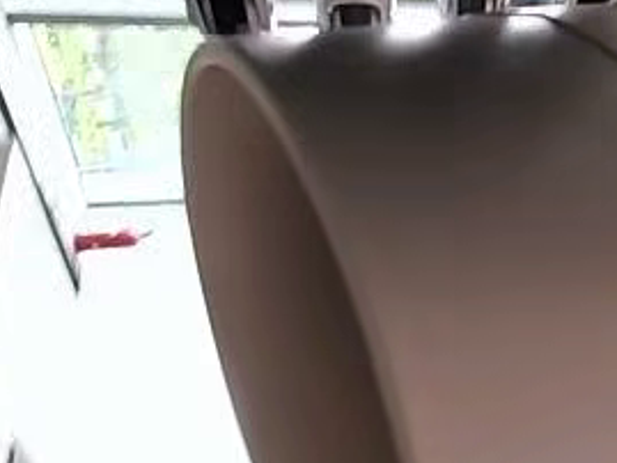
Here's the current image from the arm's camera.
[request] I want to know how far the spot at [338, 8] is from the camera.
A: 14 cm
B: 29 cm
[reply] A
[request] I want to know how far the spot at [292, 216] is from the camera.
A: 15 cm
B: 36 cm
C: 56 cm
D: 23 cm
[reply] A
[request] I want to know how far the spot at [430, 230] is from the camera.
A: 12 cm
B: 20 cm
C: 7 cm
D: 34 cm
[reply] C
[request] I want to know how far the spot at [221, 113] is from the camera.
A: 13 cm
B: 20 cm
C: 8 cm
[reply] A
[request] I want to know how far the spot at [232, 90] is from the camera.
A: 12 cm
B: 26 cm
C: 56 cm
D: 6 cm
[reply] A
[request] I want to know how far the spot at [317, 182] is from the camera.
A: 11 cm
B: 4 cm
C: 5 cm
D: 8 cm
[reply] D
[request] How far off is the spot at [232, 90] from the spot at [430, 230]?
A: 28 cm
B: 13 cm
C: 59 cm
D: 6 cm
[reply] D
